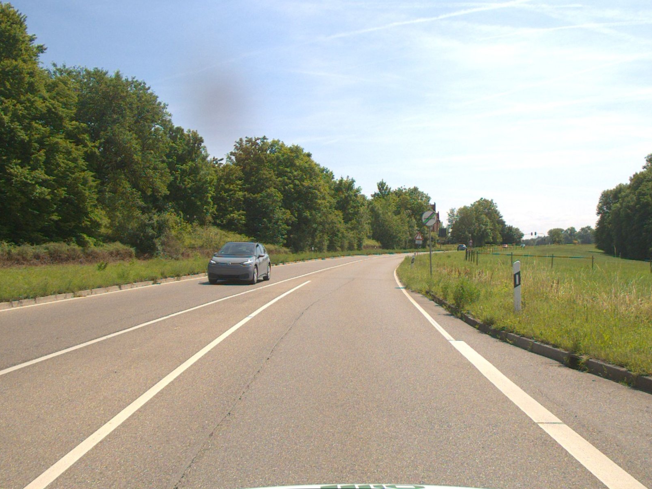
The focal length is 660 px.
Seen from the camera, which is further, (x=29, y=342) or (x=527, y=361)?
(x=29, y=342)

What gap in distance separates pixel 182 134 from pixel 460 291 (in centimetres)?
4544

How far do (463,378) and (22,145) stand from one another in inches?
1139

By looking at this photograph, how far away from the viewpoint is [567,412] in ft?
20.5

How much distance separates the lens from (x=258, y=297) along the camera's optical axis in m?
19.3

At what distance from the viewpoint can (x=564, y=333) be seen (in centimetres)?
969

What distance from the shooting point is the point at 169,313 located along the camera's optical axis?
47.9 feet

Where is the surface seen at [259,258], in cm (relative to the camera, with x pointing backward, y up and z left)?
(-2584, -54, 260)

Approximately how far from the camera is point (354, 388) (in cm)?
714

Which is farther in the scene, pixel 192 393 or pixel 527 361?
pixel 527 361

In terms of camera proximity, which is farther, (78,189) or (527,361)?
(78,189)

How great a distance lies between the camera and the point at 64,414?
19.5 feet

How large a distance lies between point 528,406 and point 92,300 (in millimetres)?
13784

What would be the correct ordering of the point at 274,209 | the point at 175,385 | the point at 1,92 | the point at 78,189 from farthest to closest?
the point at 274,209 → the point at 78,189 → the point at 1,92 → the point at 175,385

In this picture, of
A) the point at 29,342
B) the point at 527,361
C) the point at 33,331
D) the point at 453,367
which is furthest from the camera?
the point at 33,331

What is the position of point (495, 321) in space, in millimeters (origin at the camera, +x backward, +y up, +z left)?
(-11792, -1322, -3056)

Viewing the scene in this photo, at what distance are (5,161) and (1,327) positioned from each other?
63.7ft

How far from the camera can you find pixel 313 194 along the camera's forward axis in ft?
246

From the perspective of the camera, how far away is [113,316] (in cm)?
1362

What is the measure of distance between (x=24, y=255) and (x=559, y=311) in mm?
23722

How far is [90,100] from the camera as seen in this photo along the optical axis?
3621 cm

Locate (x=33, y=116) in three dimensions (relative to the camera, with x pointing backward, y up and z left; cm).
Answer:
(-3130, 577, 1383)

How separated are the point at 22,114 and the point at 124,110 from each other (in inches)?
355
